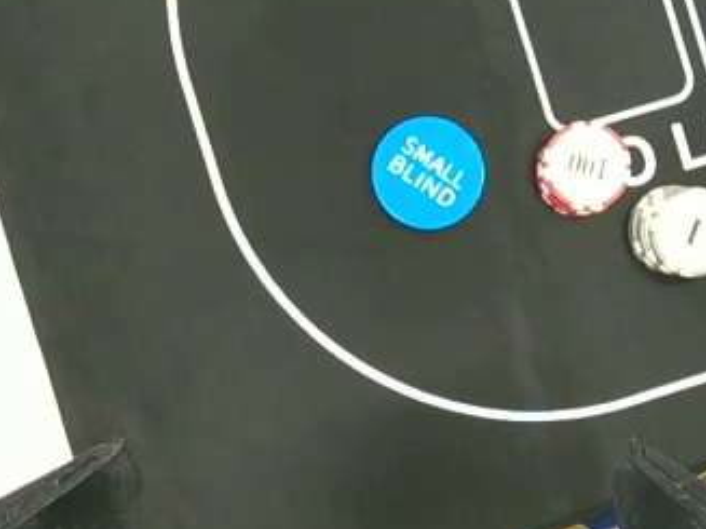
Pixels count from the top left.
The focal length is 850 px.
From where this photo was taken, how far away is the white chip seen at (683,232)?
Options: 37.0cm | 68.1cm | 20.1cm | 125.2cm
37.0cm
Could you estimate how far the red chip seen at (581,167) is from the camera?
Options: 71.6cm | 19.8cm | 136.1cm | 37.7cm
37.7cm
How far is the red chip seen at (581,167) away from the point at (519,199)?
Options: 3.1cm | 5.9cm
3.1cm
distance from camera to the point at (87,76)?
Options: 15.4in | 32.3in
15.4in
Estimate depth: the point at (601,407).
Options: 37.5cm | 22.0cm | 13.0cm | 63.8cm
37.5cm
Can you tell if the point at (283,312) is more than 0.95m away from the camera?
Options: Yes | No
No
